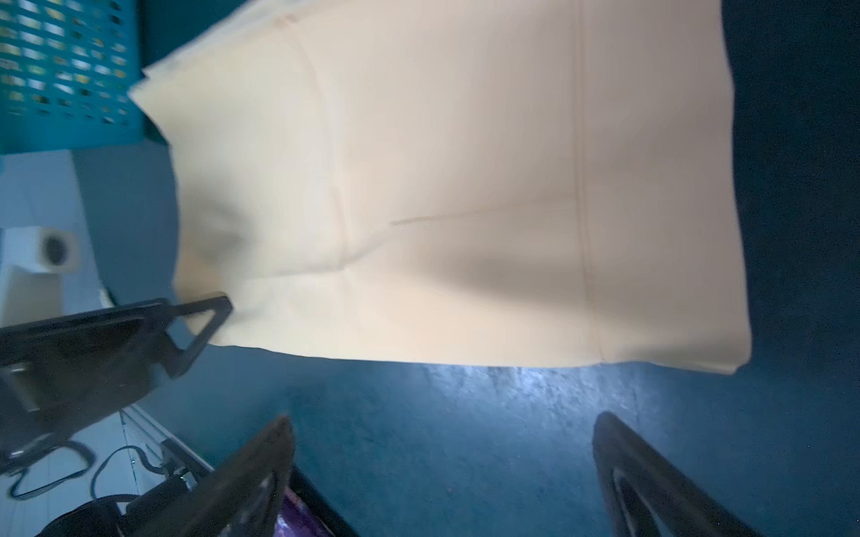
<question>depth from camera for the cloth at 455,172
Use a full sentence.</question>
<answer>Relative to the camera, the cloth at 455,172 sits at a depth of 153 millimeters.</answer>
<question>Vertical misalignment, gripper frame, to the cloth at 455,172: how much and which way? Use a full sentence.</question>
<answer>Relative to where the jaws point in the wrist view, the cloth at 455,172 is 56 millimeters up.</answer>
<question>How big is the sideways gap from the hand to the cloth at 455,172, and which way? Use a full sentence.</question>
<answer>The sideways correction needed to align the end effector with the cloth at 455,172 is 10 millimeters to the right.</answer>
